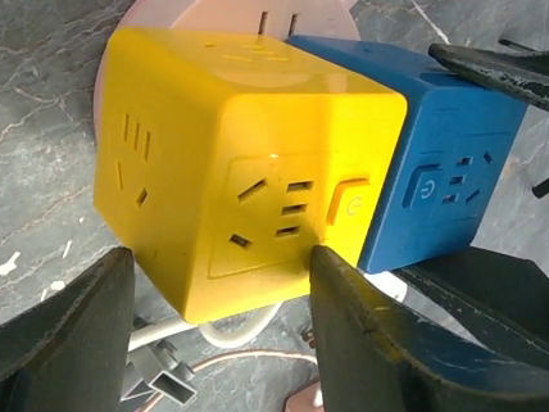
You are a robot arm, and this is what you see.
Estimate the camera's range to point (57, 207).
19.5cm

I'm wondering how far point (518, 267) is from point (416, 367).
14.9cm

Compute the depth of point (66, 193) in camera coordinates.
19.4cm

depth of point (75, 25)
16.6cm

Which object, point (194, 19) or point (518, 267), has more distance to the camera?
point (518, 267)

